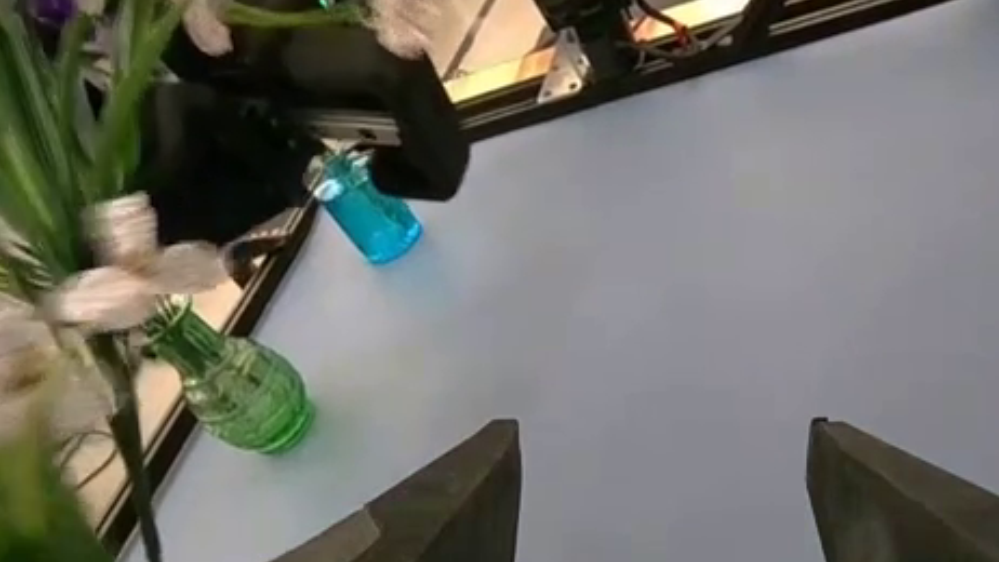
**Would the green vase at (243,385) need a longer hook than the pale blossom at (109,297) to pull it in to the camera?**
yes

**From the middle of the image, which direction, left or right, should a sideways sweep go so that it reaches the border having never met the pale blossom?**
right

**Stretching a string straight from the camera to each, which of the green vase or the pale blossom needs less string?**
the pale blossom

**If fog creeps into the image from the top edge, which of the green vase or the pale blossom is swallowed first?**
the pale blossom

